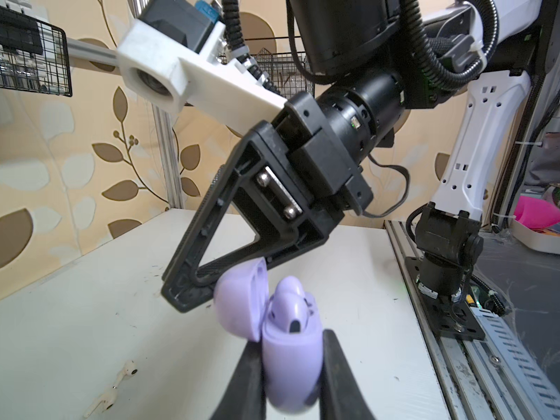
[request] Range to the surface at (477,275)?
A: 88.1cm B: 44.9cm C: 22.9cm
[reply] B
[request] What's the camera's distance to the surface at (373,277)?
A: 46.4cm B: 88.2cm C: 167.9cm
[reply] A
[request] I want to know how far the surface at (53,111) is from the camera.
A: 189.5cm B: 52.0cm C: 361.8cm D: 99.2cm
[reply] B
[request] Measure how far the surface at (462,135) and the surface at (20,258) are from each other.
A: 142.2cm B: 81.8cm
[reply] B
